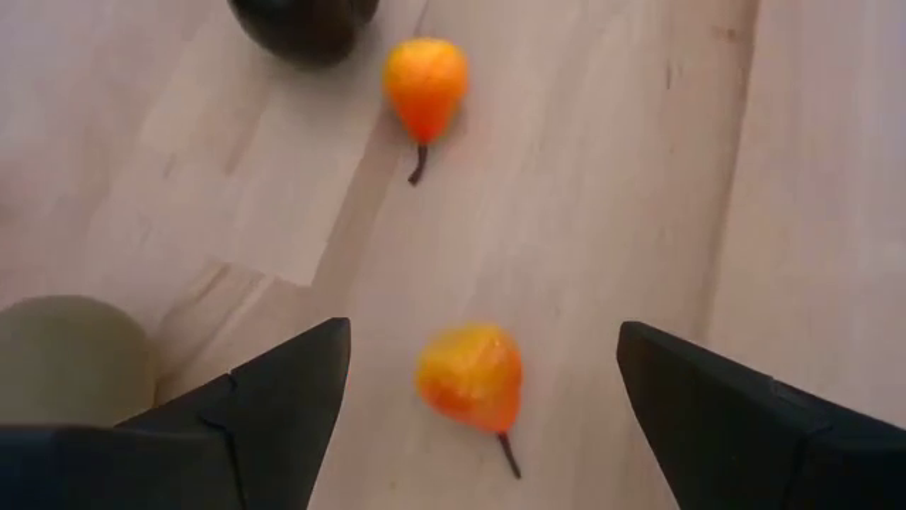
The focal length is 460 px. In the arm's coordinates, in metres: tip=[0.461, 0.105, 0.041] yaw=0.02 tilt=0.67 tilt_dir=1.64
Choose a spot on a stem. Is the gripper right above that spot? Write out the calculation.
Stem: pixel (501, 437)
Where the gripper would land: (489, 349)
Gap right in the picture ≈ 0.004 m
Gap up in the picture ≈ -0.026 m
Picture right, in the arm's axes = (cos(yaw), sin(yaw)) = (cos(0.02), sin(0.02)) = (1.000, 0.020)
Picture up, in the arm's axes = (-sin(yaw), cos(yaw)) = (-0.020, 1.000)
Move = gap right × picture right + gap up × picture up = 0.004 × (1.000, 0.020) + (-0.026) × (-0.020, 1.000) = (0.005, -0.026) m
Target = tip + move = (0.461, 0.105) + (0.005, -0.026) = (0.466, 0.079) m
Length of the move = √(0.005² + (-0.026)²) = 0.026 m
Lined up (within 0.02 m)? 0.026 ≥ 0.02, so no
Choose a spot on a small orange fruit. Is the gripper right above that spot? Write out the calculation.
Small orange fruit: pixel (426, 70)
Where the gripper would land: (489, 349)
Gap right in the picture ≈ -0.020 m
Gap up in the picture ≈ 0.094 m
Picture right, in the arm's axes = (cos(yaw), sin(yaw)) = (cos(0.02), sin(0.02)) = (1.000, 0.020)
Picture up, in the arm's axes = (-sin(yaw), cos(yaw)) = (-0.020, 1.000)
Move = gap right × picture right + gap up × picture up = -0.020 × (1.000, 0.020) + 0.094 × (-0.020, 1.000) = (-0.022, 0.094) m
Target = tip + move = (0.461, 0.105) + (-0.022, 0.094) = (0.439, 0.199) m
Length of the move = √((-0.022)² + 0.094²) = 0.097 m
Lined up (within 0.02 m)? 0.097 ≥ 0.02, so no
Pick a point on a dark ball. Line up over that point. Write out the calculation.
Dark ball: pixel (306, 29)
Where the gripper would land: (489, 349)
Gap right in the picture ≈ -0.063 m
Gap up in the picture ≈ 0.111 m
Picture right, in the arm's axes = (cos(yaw), sin(yaw)) = (cos(0.02), sin(0.02)) = (1.000, 0.020)
Picture up, in the arm's axes = (-sin(yaw), cos(yaw)) = (-0.020, 1.000)
Move = gap right × picture right + gap up × picture up = -0.063 × (1.000, 0.020) + 0.111 × (-0.020, 1.000) = (-0.065, 0.110) m
Target = tip + move = (0.461, 0.105) + (-0.065, 0.110) = (0.396, 0.215) m
Length of the move = √((-0.065)² + 0.110²) = 0.128 m
Lined up before moving (within 0.02 m)? 0.128 ≥ 0.02, so no
